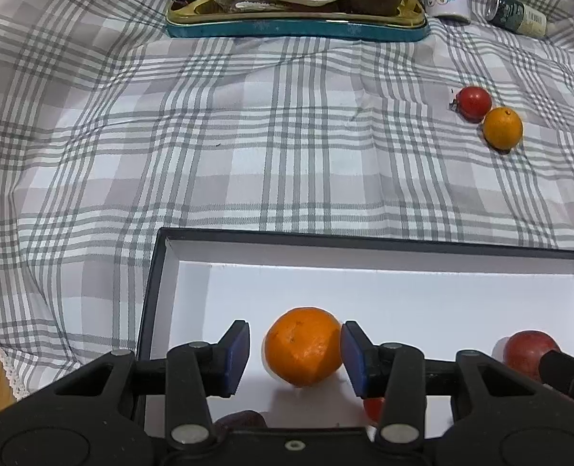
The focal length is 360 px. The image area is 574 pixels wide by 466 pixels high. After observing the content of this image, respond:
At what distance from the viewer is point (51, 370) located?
0.245m

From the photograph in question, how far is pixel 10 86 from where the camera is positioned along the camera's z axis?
24.5 cm

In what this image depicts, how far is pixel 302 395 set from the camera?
0.192 metres

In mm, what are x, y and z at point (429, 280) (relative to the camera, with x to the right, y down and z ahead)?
(97, 32, 227)

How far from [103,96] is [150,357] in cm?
27.4

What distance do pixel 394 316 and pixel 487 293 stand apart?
77 mm

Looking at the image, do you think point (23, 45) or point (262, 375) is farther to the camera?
point (23, 45)

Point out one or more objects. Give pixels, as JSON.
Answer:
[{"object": "orange", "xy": [303, 353]}]

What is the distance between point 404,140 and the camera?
0.919 ft

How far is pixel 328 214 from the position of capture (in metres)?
0.244

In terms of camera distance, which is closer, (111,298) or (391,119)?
(111,298)

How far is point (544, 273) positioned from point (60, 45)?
1.606 ft

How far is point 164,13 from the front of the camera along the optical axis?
36.7 centimetres

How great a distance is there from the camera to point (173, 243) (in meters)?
0.204

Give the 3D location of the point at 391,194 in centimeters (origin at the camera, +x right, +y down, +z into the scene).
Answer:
(7.6, -2.8, 25.2)

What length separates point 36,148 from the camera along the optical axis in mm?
285

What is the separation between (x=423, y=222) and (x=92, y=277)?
234 mm

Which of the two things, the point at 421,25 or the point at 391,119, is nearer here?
the point at 391,119
